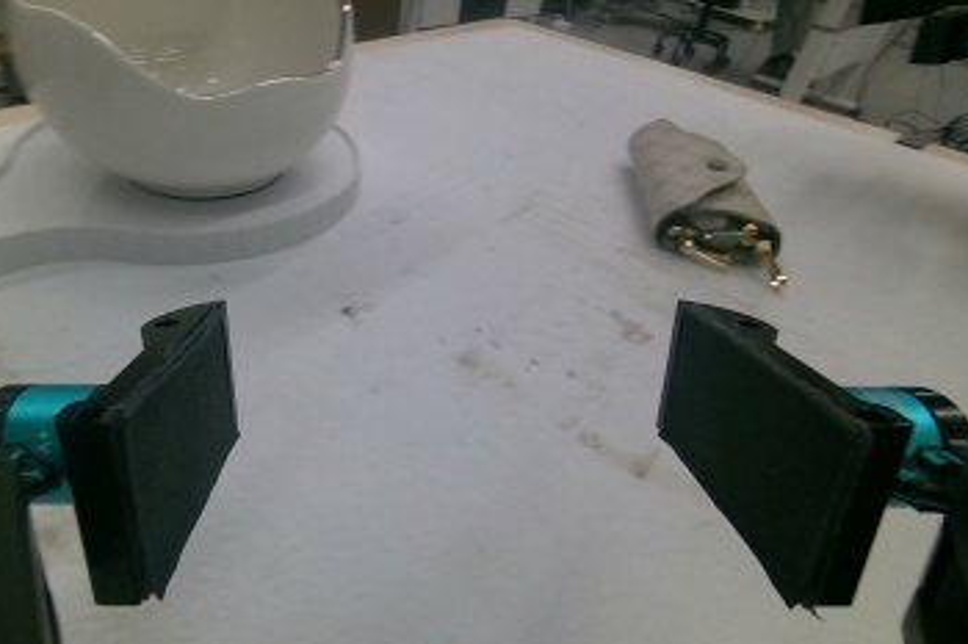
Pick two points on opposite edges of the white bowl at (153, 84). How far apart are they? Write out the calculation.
True size: about 12.0 cm
Opposite edges: (31, 98), (341, 98)
Size in pixels = 341 - 31 = 310 px
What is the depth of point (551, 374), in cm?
22.3
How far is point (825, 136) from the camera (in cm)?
47.6
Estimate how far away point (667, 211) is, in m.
0.292
